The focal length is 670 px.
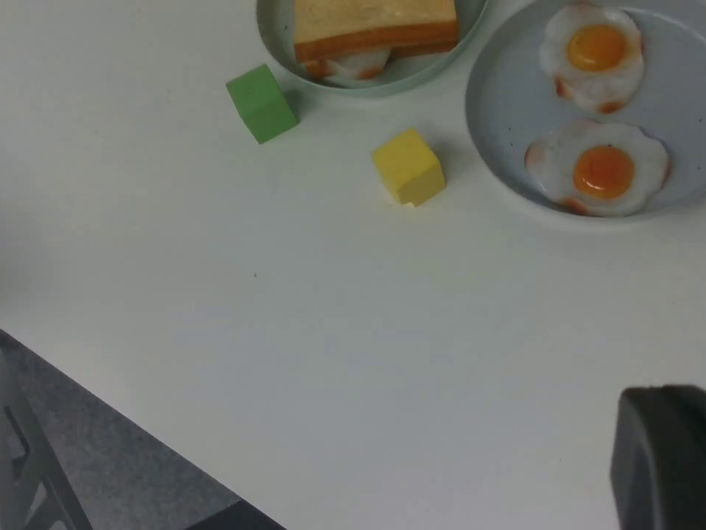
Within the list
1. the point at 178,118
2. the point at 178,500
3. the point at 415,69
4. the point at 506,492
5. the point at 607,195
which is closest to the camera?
the point at 506,492

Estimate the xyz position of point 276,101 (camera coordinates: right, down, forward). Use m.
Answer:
(-0.055, -0.118, 0.490)

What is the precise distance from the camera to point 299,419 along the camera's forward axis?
430 millimetres

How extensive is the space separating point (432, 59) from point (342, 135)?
0.291 feet

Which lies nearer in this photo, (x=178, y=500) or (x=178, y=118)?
(x=178, y=118)

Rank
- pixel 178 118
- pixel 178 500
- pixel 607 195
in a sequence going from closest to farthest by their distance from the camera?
pixel 607 195
pixel 178 118
pixel 178 500

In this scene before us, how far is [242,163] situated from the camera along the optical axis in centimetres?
52.1

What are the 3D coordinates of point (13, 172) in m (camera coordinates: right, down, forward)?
(-0.281, -0.077, 0.579)

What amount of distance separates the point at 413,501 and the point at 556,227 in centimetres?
19.6

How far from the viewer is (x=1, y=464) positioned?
0.523m

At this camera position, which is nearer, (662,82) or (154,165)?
(662,82)

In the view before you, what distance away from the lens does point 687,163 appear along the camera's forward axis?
42.5cm

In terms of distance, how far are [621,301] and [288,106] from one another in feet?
0.893

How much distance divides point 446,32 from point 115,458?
1201 mm

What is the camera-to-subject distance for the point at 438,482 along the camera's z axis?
1.285 feet

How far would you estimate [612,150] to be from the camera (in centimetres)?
43.2

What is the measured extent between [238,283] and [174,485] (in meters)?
0.984

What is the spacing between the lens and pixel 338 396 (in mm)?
429

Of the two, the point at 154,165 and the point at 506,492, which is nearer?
the point at 506,492

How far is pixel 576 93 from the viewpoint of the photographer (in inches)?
18.04

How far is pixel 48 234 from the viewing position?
0.543 meters

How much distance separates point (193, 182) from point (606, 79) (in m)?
0.312

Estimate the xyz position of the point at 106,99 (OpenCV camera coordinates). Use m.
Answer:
(-0.207, -0.140, 0.584)
